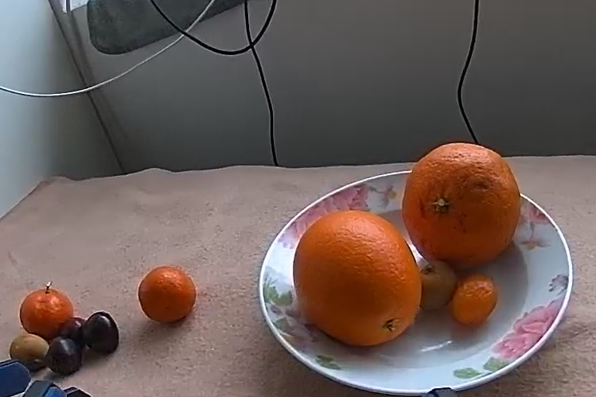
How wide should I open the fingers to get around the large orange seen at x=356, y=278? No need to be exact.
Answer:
About 6 cm across.
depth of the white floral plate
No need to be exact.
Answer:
Somewhere near 23 cm.
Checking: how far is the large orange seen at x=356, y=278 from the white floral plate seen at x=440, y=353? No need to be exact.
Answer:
Just about 6 cm.
